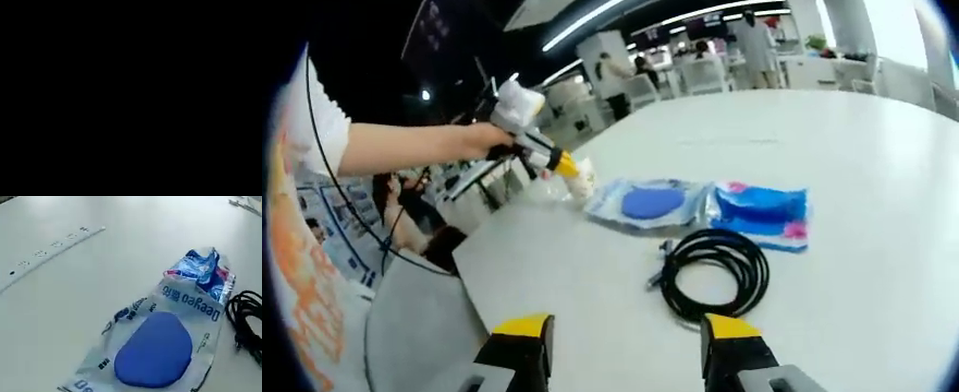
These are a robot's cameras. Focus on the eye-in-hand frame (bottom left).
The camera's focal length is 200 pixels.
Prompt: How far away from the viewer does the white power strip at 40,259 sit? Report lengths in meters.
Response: 0.354 m.

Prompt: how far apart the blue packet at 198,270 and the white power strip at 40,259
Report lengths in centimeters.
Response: 28.7 cm.

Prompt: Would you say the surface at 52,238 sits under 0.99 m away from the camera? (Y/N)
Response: Y.

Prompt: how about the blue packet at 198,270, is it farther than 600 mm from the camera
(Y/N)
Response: N.

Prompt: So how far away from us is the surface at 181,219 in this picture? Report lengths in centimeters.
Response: 55.6 cm.

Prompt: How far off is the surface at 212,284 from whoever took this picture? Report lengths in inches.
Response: 12.8 in.

